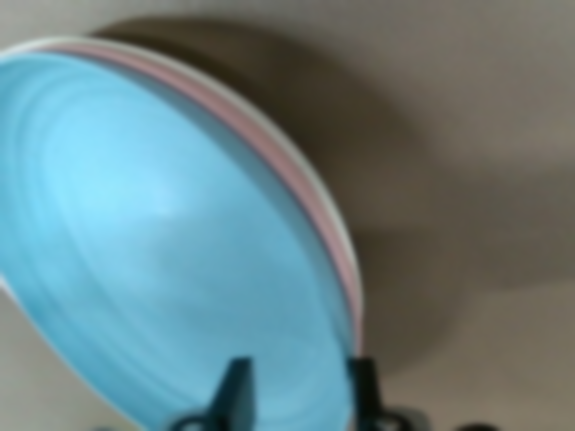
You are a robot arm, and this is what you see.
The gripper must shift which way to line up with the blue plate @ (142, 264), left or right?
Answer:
left
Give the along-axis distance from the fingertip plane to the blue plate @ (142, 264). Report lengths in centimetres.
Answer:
7.5 cm
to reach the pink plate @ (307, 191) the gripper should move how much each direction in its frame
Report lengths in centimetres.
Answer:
0.2 cm to the right, 6.4 cm up, 0.2 cm back
